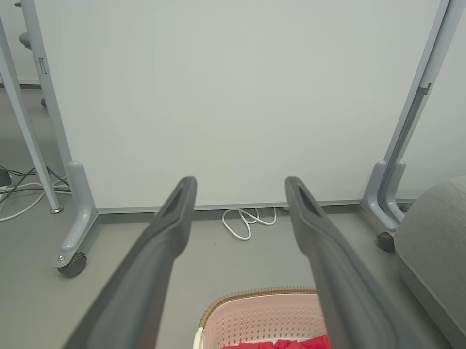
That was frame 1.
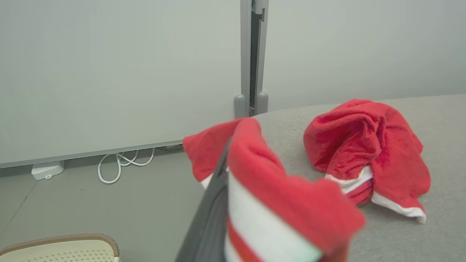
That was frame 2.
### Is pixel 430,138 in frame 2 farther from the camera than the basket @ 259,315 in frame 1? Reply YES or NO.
NO.

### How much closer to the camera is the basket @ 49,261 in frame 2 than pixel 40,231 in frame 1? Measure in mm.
295 millimetres.

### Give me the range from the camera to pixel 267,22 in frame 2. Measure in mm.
About 618 millimetres.

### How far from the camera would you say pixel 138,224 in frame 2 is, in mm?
About 657 millimetres.

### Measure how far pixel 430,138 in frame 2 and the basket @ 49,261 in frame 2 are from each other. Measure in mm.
About 797 millimetres.

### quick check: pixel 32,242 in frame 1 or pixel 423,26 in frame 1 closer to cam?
Pixel 423,26 in frame 1.

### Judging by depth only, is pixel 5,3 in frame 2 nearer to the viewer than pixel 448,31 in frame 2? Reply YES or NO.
YES.

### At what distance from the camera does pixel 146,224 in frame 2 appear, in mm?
About 658 millimetres.

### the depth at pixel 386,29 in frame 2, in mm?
About 664 millimetres.

